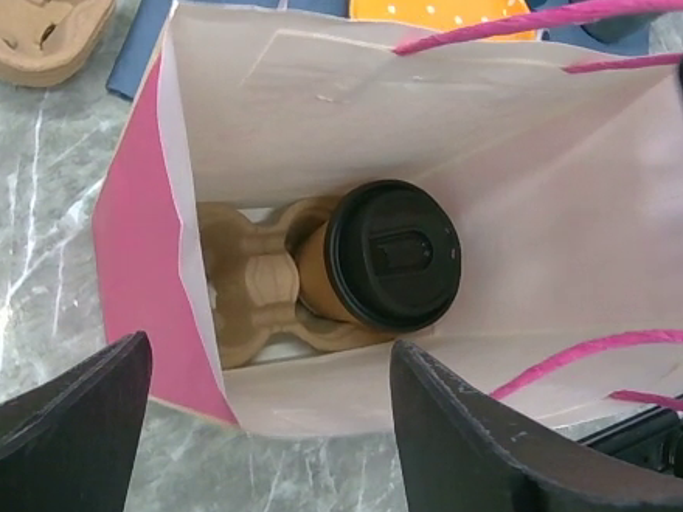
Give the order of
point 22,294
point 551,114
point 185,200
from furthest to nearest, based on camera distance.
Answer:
point 22,294
point 551,114
point 185,200

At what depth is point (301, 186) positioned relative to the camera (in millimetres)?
372

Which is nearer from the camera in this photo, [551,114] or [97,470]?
[97,470]

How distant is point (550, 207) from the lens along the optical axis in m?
0.32

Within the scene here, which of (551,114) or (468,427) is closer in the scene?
(468,427)

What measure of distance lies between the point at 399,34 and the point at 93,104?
0.28 meters

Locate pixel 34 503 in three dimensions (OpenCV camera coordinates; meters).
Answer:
(-0.043, 0.035, 0.081)

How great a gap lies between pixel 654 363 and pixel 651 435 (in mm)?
374

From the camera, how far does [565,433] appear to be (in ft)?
1.73

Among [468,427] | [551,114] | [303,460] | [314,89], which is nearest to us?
[468,427]

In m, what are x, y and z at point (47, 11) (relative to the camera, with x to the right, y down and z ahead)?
(-0.193, -0.161, 0.389)

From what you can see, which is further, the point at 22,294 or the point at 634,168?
the point at 22,294

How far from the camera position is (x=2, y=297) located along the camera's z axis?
1.177 feet

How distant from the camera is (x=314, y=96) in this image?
0.24 meters

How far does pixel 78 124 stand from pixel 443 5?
0.34m

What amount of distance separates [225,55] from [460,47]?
0.269 feet

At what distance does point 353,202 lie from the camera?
1.148 ft

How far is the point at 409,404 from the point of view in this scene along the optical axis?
5.07 inches

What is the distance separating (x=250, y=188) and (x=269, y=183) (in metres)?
0.01

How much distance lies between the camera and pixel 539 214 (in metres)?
0.32

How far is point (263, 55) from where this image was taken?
20.3 cm

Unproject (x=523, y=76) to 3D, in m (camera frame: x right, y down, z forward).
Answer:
(0.073, -0.072, 0.255)

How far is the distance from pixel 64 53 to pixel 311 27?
0.733ft
